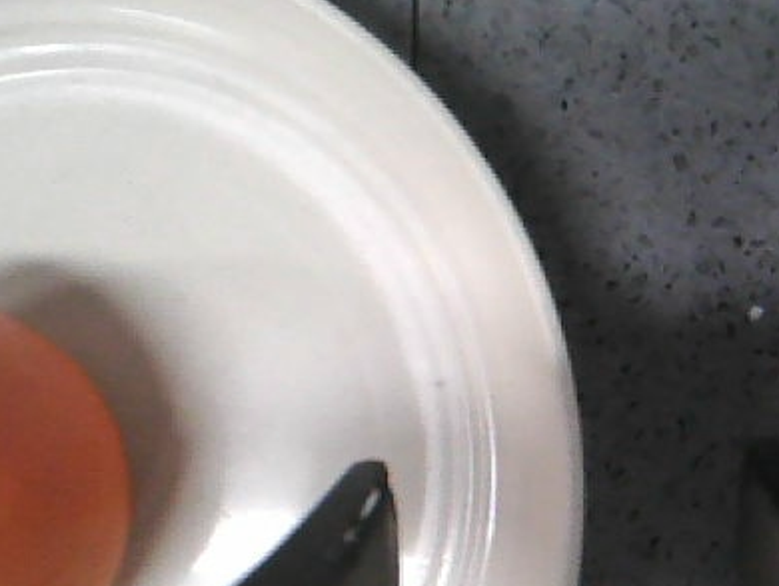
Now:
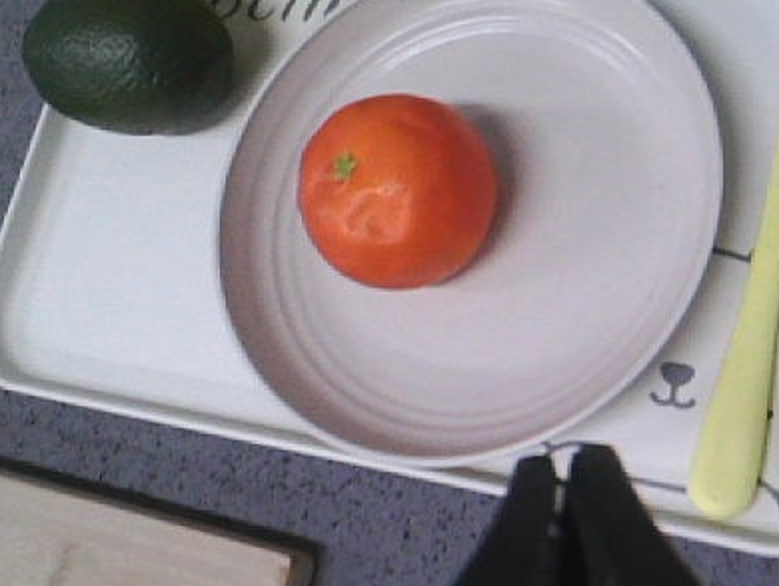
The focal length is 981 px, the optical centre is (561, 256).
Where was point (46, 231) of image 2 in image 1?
out of view
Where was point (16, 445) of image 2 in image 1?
out of view
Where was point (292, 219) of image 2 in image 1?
out of view
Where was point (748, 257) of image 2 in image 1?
out of view
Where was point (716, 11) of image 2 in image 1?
out of view
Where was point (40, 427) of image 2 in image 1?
out of view
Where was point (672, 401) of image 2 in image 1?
out of view
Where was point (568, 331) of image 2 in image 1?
out of view
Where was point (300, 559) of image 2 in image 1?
out of view
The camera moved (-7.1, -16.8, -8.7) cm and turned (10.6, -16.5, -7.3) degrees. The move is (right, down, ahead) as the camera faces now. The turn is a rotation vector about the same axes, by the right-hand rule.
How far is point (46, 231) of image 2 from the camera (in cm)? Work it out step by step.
Same point in image 1: out of view, so can't triangulate
Depth by eye: about 44.3 cm
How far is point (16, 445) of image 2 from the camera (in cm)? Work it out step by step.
Same point in image 1: out of view, so can't triangulate
Depth by eye: about 41.5 cm
